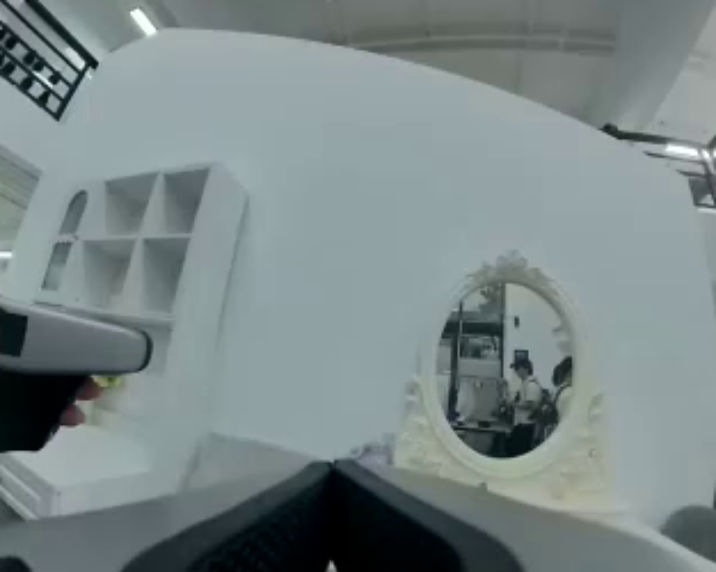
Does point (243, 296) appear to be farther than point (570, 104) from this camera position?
No

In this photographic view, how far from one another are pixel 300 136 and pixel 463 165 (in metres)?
0.75

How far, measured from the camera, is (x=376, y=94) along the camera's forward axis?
1515 millimetres

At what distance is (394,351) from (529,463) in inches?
21.70

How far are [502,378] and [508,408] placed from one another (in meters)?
0.10

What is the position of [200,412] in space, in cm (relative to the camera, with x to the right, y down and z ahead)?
(-59.1, 48.1, 117.4)

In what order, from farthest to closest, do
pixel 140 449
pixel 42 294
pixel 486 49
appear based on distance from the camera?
pixel 486 49 > pixel 42 294 > pixel 140 449

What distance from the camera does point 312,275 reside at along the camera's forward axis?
1300 millimetres

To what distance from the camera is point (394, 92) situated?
4.914 ft

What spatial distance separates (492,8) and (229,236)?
15.057ft

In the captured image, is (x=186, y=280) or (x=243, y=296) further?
(x=243, y=296)

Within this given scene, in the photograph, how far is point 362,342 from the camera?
1181 millimetres

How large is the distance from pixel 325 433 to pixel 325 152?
115.2 centimetres

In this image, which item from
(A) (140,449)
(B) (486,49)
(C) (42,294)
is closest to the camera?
(A) (140,449)

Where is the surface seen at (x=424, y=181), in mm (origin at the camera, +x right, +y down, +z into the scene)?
(260, -404, 1312)

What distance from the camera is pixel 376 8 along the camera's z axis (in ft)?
12.85

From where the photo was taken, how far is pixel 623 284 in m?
1.03

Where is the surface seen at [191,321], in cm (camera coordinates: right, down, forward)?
(-59.4, 12.6, 114.1)

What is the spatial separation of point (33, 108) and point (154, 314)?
2768 millimetres

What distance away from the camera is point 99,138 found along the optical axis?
197.2cm

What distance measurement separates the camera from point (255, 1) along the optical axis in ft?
12.89

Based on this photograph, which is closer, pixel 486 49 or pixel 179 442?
pixel 179 442

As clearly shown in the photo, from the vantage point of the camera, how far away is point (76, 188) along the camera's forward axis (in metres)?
1.47
